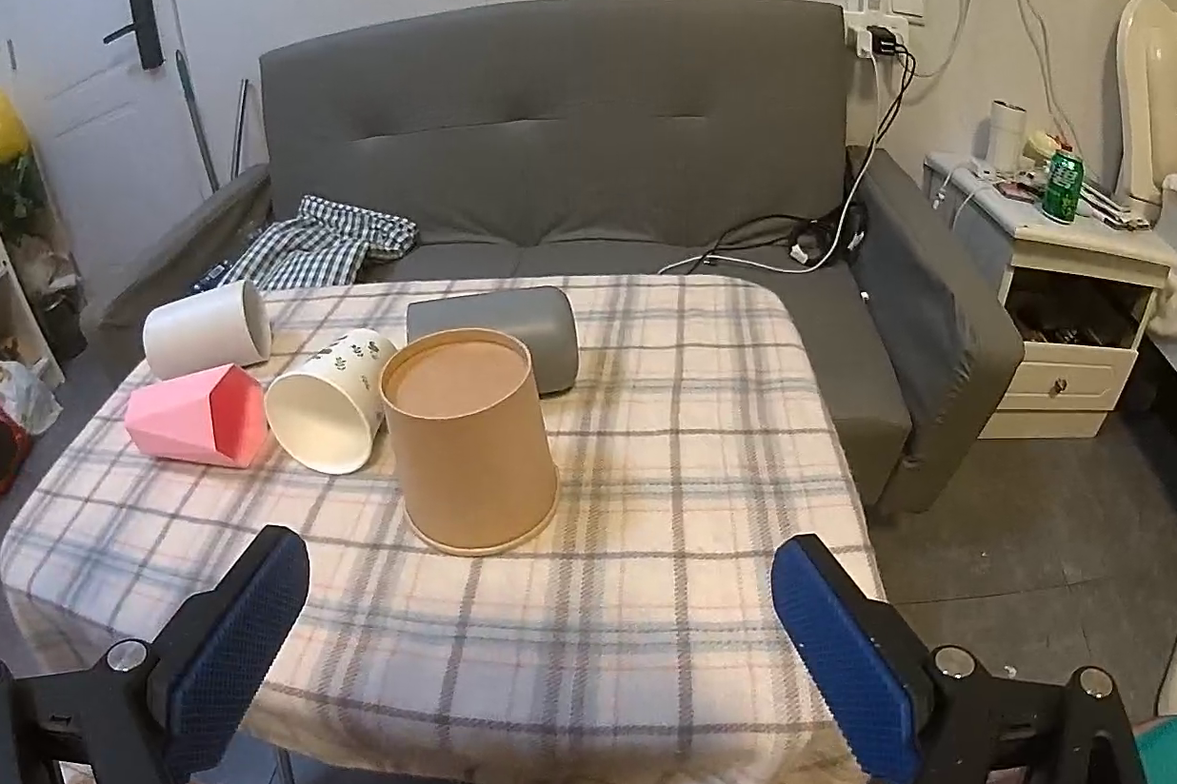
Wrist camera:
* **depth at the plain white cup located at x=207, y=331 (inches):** 16.5
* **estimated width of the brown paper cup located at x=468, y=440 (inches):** 2.9
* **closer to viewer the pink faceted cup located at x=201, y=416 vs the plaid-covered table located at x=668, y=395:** pink faceted cup
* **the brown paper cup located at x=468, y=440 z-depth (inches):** 10.1
